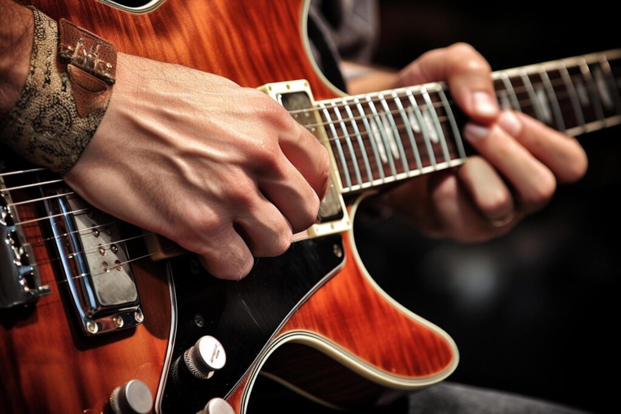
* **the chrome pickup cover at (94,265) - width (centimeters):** 3.3
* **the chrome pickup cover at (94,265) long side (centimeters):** 7.5
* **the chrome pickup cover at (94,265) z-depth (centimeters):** 41.6
